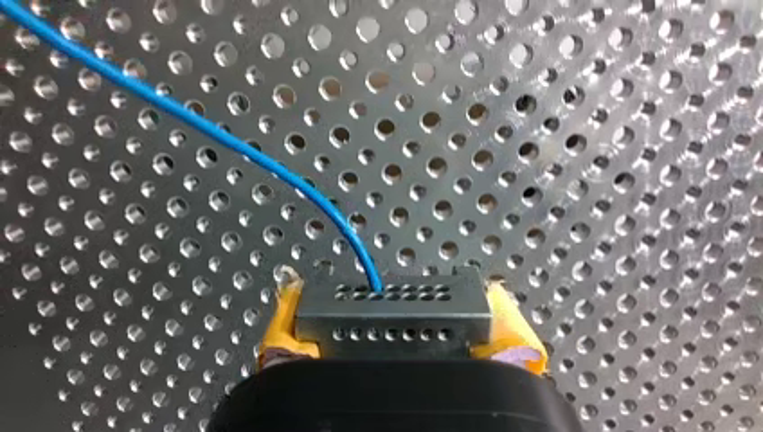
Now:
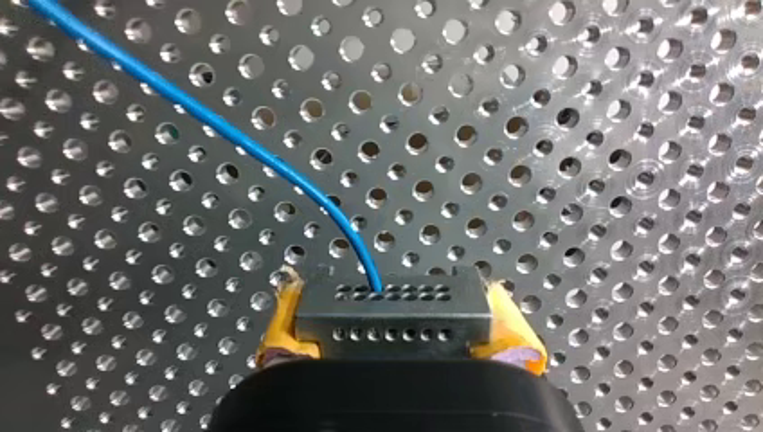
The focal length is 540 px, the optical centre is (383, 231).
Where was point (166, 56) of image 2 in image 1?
[145, 45]
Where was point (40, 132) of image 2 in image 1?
[30, 117]
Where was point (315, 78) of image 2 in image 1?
[289, 67]
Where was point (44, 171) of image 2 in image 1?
[34, 156]
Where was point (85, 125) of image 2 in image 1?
[72, 111]
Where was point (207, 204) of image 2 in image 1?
[189, 186]
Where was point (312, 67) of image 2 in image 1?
[285, 57]
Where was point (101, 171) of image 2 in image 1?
[89, 155]
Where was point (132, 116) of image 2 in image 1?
[115, 102]
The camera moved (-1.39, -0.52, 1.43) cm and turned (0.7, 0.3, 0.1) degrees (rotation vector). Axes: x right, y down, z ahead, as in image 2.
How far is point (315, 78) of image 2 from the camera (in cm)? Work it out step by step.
Same point in image 1: (289, 67)
Lens distortion: small
Without the rotation = (289, 67) rotated by (-0.7, -0.3, -0.1) degrees = (286, 74)
Shift in x = 286 - 315 = -29 px
Pixels from centre = 286 - 383 = -97 px
Depth = (focal length * move right - pixels from centre * move ahead) / shift = (540 * (-1.39) - (-97) * 1.43) / (-29) = (-750.6 - (-138.71)) / (-29) = -611.89 / (-29) = 21.1 cm
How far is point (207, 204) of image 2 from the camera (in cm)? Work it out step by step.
Same point in image 1: (189, 186)
Lens distortion: small
Without the rotation = (189, 186) rotated by (-0.7, -0.3, -0.1) degrees = (186, 193)
Shift in x = 186 - 207 = -21 px
Pixels from centre = 186 - 383 = -197 px
Depth = (focal length * move right - pixels from centre * move ahead) / shift = (540 * (-1.39) - (-197) * 1.43) / (-21) = (-750.6 - (-281.71)) / (-21) = -468.89 / (-21) = 22.3 cm
